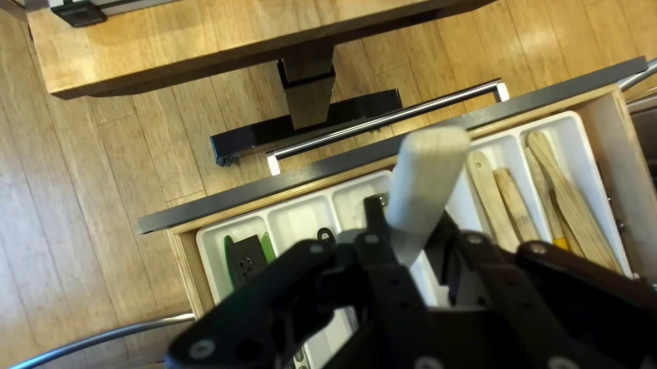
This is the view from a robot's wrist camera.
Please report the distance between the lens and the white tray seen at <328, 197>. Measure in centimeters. About 52 cm from the camera.
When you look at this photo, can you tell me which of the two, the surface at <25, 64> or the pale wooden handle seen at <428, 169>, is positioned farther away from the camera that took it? The surface at <25, 64> lies farther out.
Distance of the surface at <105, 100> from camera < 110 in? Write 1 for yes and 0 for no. 1
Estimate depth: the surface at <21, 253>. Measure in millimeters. The camera is 1289 mm from the surface at <21, 253>.
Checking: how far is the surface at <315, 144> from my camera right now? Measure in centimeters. Roughly 49 cm.
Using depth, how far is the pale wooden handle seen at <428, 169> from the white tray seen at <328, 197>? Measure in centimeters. Roughly 40 cm.
